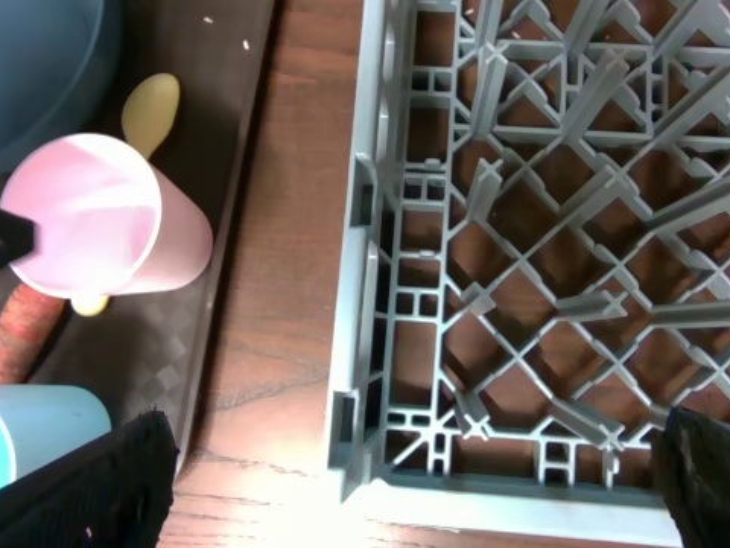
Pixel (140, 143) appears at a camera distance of 32 centimetres.
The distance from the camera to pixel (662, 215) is 25 centimetres.
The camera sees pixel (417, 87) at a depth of 30 centimetres.
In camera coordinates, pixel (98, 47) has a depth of 29 centimetres.
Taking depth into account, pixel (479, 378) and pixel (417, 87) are 18 centimetres apart.
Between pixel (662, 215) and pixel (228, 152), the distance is 26 centimetres.
